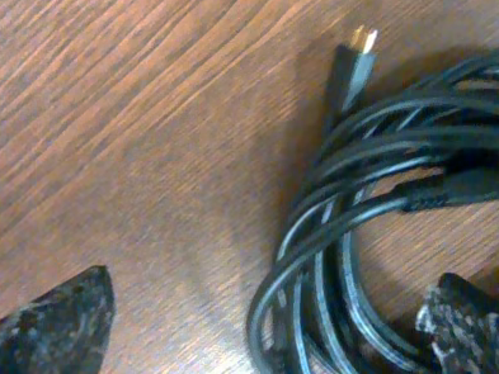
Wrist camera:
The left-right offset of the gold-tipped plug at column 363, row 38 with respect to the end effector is 2.7 centimetres to the right.
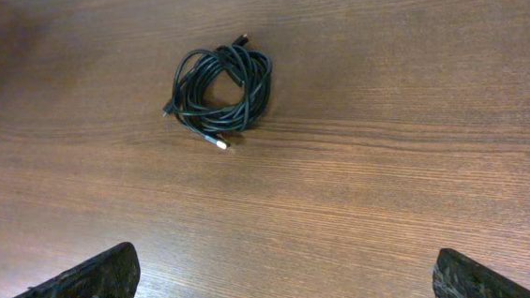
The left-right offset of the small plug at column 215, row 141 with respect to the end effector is 9.3 centimetres to the left.
